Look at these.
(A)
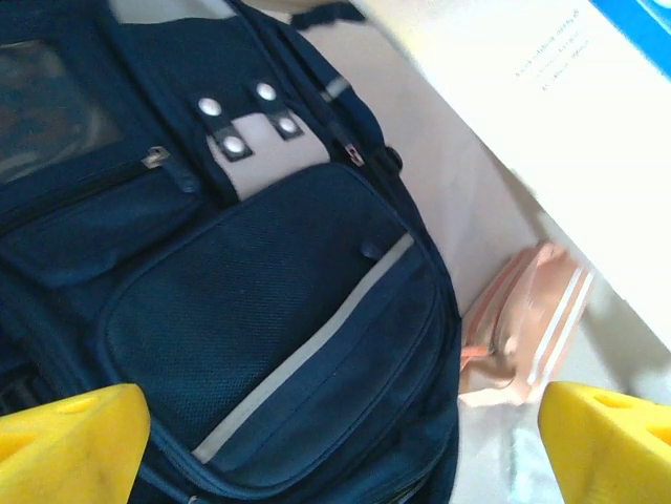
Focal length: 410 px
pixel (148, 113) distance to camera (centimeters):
27.9
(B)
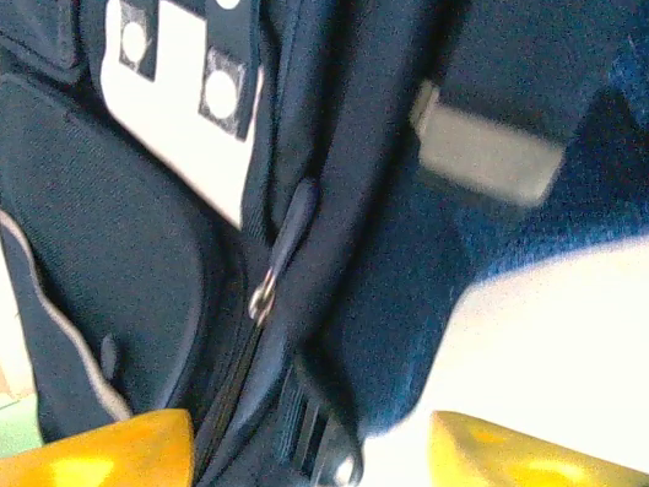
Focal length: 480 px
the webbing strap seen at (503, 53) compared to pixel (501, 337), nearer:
webbing strap seen at (503, 53)
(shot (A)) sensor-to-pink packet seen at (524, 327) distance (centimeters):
41.0
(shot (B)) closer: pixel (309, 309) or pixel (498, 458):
pixel (498, 458)
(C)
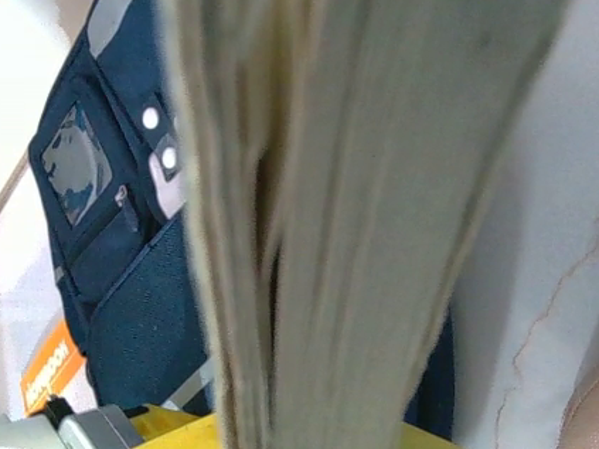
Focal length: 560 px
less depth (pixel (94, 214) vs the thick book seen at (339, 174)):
thick book seen at (339, 174)
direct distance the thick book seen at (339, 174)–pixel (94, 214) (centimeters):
40.3
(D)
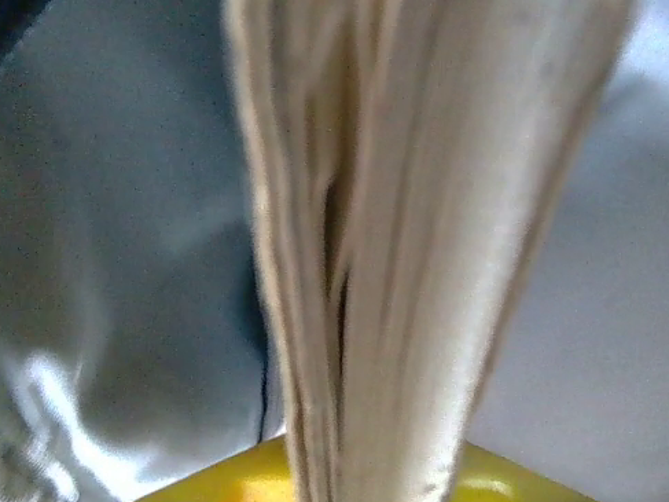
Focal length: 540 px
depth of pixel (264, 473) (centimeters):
7.3
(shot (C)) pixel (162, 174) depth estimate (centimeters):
37.7
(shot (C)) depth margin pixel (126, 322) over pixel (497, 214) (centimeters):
14.0
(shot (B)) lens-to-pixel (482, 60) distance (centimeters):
9.4
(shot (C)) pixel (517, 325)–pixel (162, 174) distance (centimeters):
24.2
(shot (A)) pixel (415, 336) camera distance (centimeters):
31.6
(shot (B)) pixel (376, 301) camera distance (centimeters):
12.9
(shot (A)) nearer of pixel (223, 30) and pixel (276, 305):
pixel (276, 305)
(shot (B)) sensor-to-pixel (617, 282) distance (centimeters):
13.9
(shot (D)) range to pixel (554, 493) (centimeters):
6.8
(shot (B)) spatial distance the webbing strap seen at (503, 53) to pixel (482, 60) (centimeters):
0.4
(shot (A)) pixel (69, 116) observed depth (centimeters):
25.2
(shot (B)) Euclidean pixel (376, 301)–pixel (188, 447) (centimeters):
6.1
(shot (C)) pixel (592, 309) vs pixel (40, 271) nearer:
pixel (592, 309)
